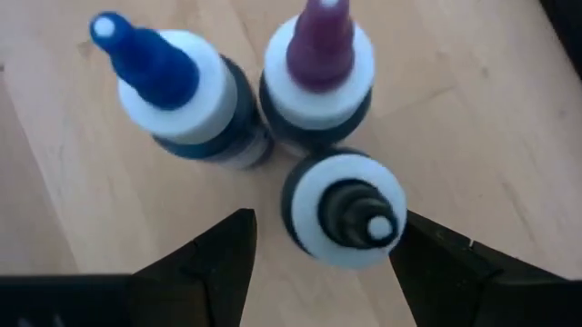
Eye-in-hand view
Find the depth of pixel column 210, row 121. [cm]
Close to 7.4 cm.
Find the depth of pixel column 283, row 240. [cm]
Close to 16.8 cm.
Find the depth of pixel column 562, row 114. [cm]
Close to 17.0 cm.
